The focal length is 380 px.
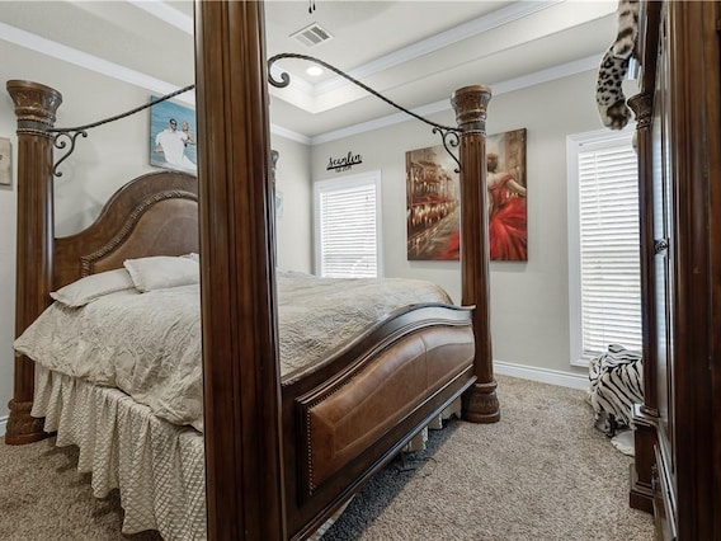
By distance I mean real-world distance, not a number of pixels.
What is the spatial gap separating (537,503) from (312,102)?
3772 millimetres

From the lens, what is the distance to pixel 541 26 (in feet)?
8.82

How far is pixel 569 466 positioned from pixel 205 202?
83.0 inches

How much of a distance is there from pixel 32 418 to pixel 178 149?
7.44 ft

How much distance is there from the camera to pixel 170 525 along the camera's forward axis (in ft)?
3.83

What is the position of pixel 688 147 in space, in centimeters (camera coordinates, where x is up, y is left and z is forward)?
(21, -56, 66)

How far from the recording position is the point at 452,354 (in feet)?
6.82

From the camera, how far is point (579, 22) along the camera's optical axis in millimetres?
2555

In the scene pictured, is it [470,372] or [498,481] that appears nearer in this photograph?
[498,481]

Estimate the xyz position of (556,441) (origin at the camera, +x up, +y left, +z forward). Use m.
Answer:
(-0.97, -1.11, 2.19)

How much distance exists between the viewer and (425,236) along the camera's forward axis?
12.9ft

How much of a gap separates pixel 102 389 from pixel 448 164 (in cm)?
335

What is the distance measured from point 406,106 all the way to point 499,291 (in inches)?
81.9

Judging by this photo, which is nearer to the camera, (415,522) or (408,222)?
(415,522)

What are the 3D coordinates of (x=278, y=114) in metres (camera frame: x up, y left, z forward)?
(1.66, 0.88, 3.99)

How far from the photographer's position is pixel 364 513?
1566 mm

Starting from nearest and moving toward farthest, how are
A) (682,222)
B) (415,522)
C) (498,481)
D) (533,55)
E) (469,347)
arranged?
(682,222) < (415,522) < (498,481) < (469,347) < (533,55)

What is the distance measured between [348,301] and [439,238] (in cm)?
247

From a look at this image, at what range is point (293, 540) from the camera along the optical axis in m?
1.11

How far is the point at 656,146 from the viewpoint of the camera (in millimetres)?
1088

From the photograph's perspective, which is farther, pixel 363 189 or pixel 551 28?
pixel 363 189

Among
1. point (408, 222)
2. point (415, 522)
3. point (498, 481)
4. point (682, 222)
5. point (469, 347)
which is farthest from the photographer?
point (408, 222)

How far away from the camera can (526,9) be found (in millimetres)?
2698
